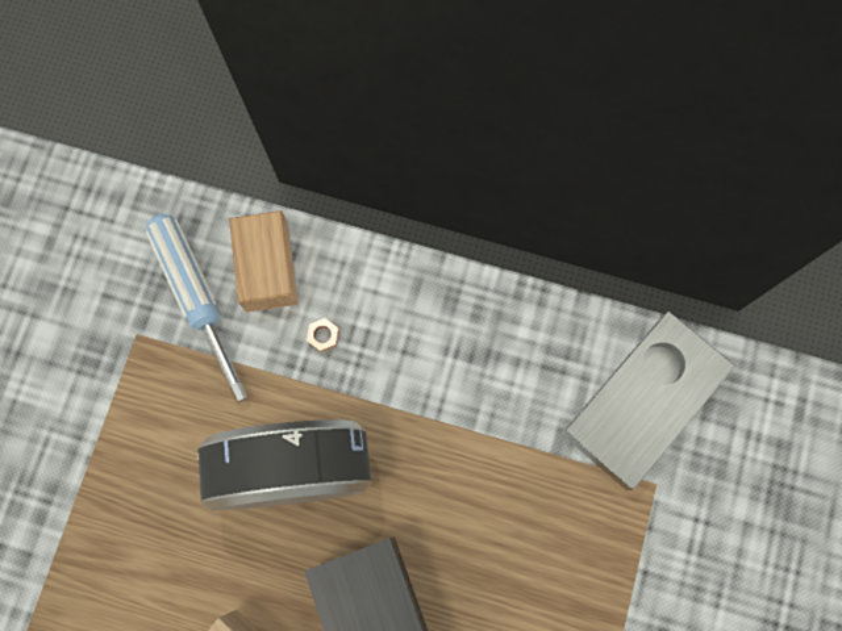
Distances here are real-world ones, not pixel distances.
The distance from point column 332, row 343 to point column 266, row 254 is 0.062 metres.
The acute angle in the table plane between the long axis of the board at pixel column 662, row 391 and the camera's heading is 45°.
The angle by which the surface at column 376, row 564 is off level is 0°.
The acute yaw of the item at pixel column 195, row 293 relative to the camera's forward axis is 24°.
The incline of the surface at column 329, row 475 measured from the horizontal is 37°.
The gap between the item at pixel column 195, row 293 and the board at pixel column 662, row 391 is 0.175 metres.
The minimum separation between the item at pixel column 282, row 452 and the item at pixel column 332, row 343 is 0.047 metres.
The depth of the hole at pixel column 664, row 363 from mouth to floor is 0.011 metres.
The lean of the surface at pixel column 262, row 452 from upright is 86°.
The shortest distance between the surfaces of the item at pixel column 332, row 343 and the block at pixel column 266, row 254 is 0.016 metres.
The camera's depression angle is 77°.
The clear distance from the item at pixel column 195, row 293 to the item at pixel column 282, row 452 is 0.024 metres.
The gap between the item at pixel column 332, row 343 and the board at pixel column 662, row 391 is 0.136 metres.
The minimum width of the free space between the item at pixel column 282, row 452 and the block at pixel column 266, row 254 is 0.076 metres.
